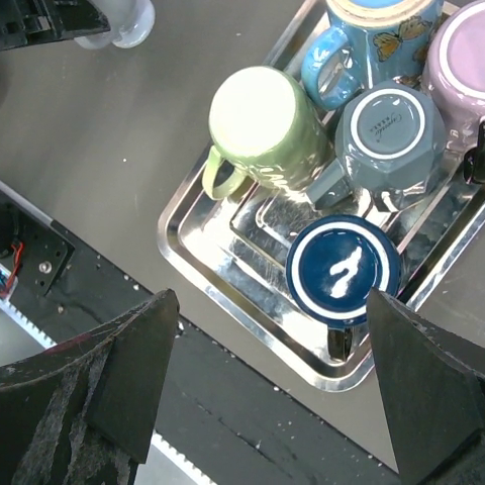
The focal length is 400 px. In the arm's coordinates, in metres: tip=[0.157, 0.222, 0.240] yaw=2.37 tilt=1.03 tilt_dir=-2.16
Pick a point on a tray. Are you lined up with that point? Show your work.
Tray: pixel (223, 293)
Spot straight below the gripper: (331, 299)
Error right in the image ≈ -0.120 m
Error up in the image ≈ 0.004 m
Image right, in the arm's axes = (cos(yaw), sin(yaw)) = (cos(2.37), sin(2.37)) = (-0.717, 0.697)
Image up, in the arm's axes = (-sin(yaw), cos(yaw)) = (-0.697, -0.717)
Move = error right × image right + error up × image up = -0.120 × (-0.717, 0.697) + 0.004 × (-0.697, -0.717) = (0.083, -0.087) m
New position = tip + move = (0.157, 0.222) + (0.083, -0.087) = (0.240, 0.135) m
Length of the move = √(0.083² + (-0.087)²) = 0.120 m
Lined up (within 0.02 m)? 0.120 ≥ 0.02, so no
